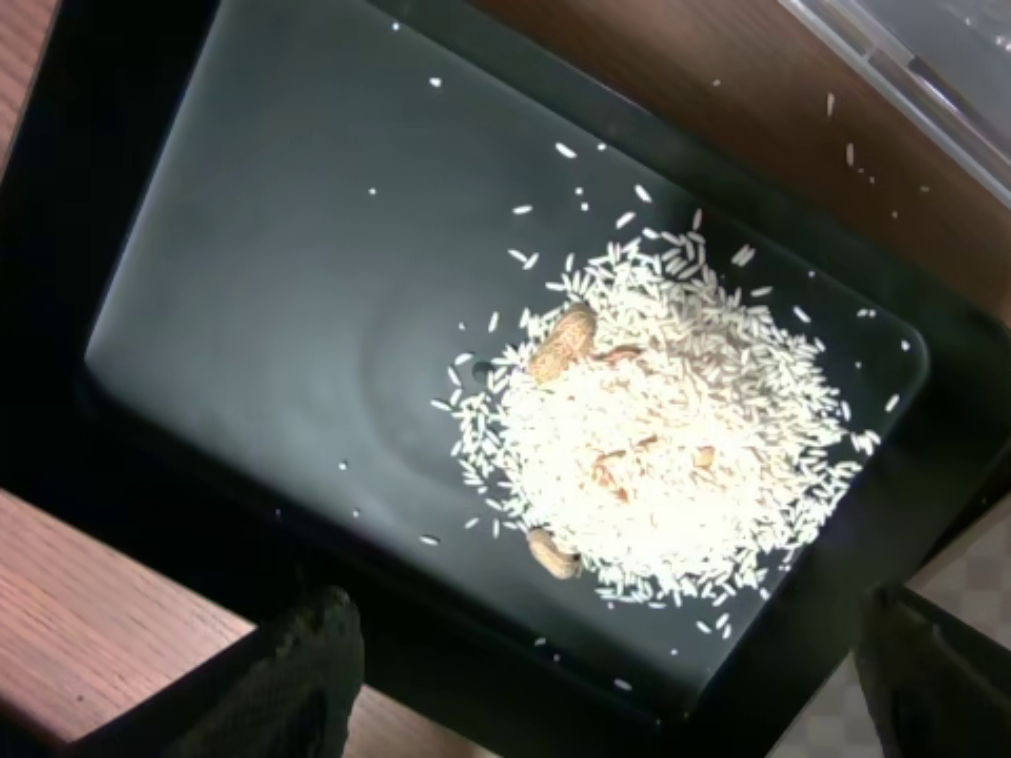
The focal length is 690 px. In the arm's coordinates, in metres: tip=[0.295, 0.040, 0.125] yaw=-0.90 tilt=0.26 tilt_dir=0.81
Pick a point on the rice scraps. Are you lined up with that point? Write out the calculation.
Rice scraps: pixel (647, 455)
Going straight down, the gripper lands at: (613, 410)
Offset right in the picture ≈ 0.012 m
Offset up in the picture ≈ -0.014 m
Picture right, in the arm's axes = (cos(yaw), sin(yaw)) = (cos(-0.90), sin(-0.90)) = (0.622, -0.783)
Picture up, in the arm's axes = (-sin(yaw), cos(yaw)) = (0.783, 0.622)
Move = offset right * picture right + offset up * picture up = 0.012 * (0.622, -0.783) + (-0.014) * (0.783, 0.622) = (-0.003, -0.018) m
Target = tip + move = (0.295, 0.040) + (-0.003, -0.018) = (0.292, 0.022) m
Length of the move = sqrt((-0.003)^2 + (-0.018)^2) = 0.018 m
Lined up (within 0.02 m)? 0.018 < 0.02, so yes
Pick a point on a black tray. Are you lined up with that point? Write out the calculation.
Black tray: pixel (199, 251)
Going straight down, the gripper lands at: (613, 410)
Offset right in the picture ≈ -0.137 m
Offset up in the picture ≈ 0.049 m
Picture right, in the arm's axes = (cos(yaw), sin(yaw)) = (cos(-0.90), sin(-0.90)) = (0.622, -0.783)
Picture up, in the arm's axes = (-sin(yaw), cos(yaw)) = (0.783, 0.622)
Move = offset right * picture right + offset up * picture up = -0.137 * (0.622, -0.783) + 0.049 * (0.783, 0.622) = (-0.047, 0.138) m
Target = tip + move = (0.295, 0.040) + (-0.047, 0.138) = (0.248, 0.178) m
Length of the move = sqrt((-0.047)^2 + 0.138^2) = 0.146 m
Lined up (within 0.02 m)? 0.146 >= 0.02, so no
